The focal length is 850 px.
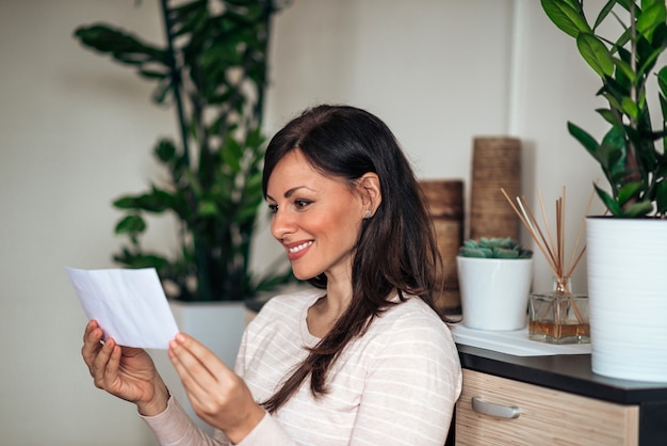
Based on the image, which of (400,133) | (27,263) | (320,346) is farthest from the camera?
(27,263)

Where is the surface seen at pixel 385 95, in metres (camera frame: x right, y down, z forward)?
(0.17, -0.43, 2.87)

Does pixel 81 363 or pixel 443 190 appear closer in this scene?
pixel 443 190

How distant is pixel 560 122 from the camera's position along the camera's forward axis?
211 cm

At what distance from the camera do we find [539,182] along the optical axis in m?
2.17

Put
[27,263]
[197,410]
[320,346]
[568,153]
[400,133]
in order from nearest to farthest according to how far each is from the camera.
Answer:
[197,410] → [320,346] → [568,153] → [400,133] → [27,263]

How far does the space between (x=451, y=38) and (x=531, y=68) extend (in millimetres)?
385

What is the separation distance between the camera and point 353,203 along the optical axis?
1611 millimetres

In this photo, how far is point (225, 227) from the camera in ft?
10.0

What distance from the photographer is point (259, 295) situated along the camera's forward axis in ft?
10.6

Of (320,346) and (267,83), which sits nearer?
(320,346)

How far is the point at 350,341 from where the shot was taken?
61.0 inches

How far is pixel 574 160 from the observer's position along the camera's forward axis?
206cm

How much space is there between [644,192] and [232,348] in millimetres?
1913

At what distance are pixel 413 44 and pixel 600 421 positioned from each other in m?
1.69

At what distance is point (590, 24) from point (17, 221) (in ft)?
7.89

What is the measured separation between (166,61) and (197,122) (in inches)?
9.9

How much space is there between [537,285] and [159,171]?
2020 mm

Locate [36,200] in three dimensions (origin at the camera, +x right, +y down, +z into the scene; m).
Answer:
(-1.20, -0.09, 3.46)

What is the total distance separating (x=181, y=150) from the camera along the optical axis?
3.65 m

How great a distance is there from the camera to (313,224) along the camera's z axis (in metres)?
1.58

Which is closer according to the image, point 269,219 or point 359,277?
point 359,277

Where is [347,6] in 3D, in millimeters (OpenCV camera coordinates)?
(53, -798, 3148)
